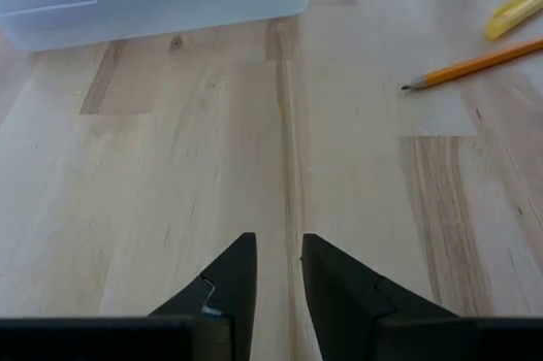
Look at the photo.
Which side of the pencil @ [483, 62] do I nudge, right or left, so it ends up closer to the middle of the image?
Right
Seen from the camera, would moving leftward make the gripper's sideways miss of the yellow highlighter @ [512, 15] worse?
Yes
To push the pencil @ [483, 62] off the farther of the photo's left and right edges, which side of it do I poke, right or left?
Right
